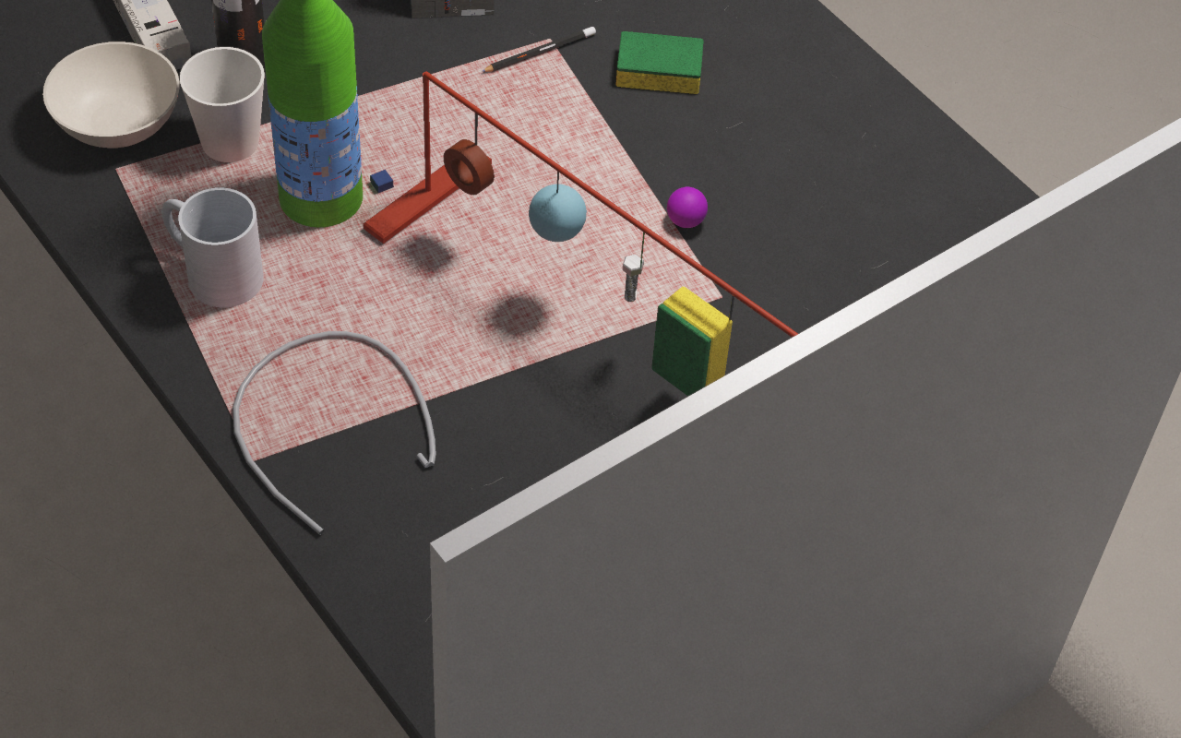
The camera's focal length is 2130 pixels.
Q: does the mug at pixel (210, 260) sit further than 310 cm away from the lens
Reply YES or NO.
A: NO
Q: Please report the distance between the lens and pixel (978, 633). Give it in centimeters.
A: about 242 cm
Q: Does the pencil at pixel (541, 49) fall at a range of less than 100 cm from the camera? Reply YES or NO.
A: NO
